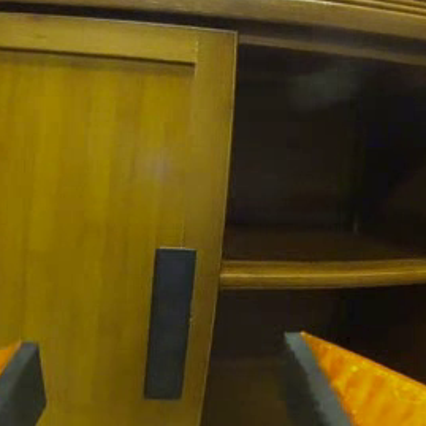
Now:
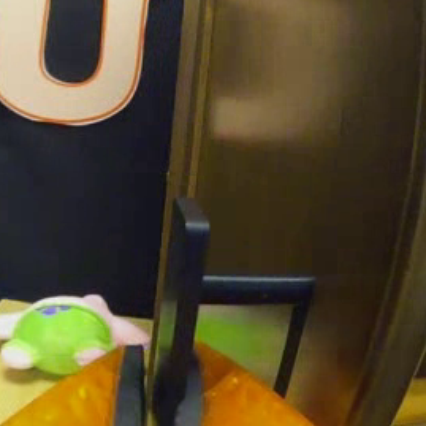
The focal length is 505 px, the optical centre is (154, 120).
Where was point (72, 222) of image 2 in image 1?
out of view
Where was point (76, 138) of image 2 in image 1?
out of view
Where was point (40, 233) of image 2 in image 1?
out of view
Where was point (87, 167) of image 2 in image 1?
out of view
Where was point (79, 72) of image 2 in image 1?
out of view
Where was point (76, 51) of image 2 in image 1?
out of view
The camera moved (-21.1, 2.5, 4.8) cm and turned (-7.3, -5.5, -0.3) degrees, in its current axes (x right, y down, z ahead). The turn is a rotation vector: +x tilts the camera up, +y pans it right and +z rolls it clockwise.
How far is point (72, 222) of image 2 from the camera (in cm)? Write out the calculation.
In image 1: out of view, so can't triangulate
Depth ≈ 92.9 cm
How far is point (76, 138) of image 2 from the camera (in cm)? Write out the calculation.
In image 1: out of view, so can't triangulate
Depth ≈ 89.8 cm
